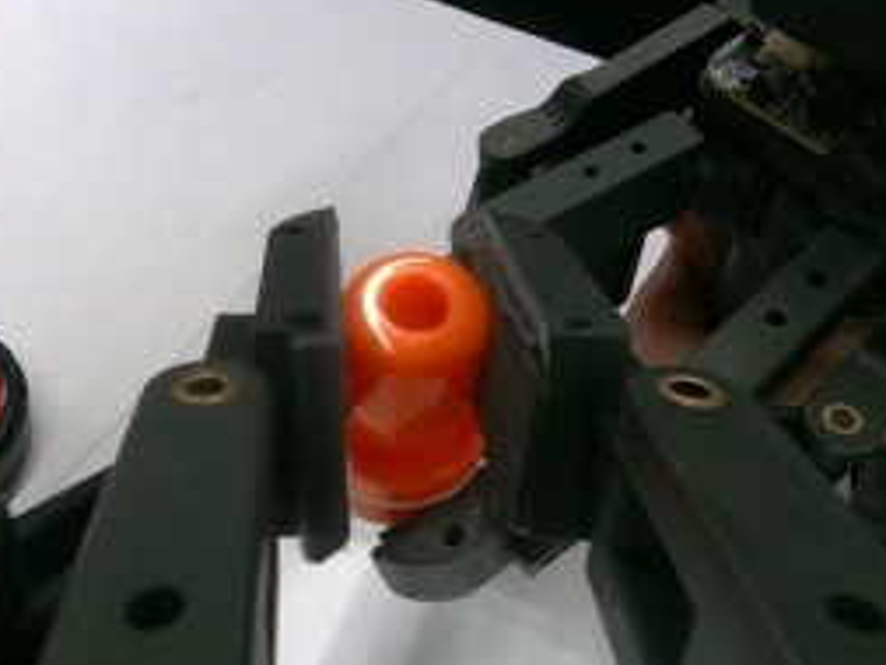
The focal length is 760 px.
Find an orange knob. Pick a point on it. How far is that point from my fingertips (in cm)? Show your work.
Where the fingertips would meet: pixel (387, 317), depth ~ 10.8 cm
Orange knob: pixel (418, 327), depth ~ 9.9 cm
Ahead = object depth - fingertip depth = 9.9 - 10.8 = -0.9 cm
Right of the fingertips ~ 0.4 cm
Down from the fingertips ~ 0.2 cm
Straight-line distance = sqrt(ahead**2 + right**2 + down**2) = sqrt((-0.9)**2 + 0.4**2 + 0.2**2) = 1.0 cm
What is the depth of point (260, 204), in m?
0.29
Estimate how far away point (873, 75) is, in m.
0.11
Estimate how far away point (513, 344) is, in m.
0.09
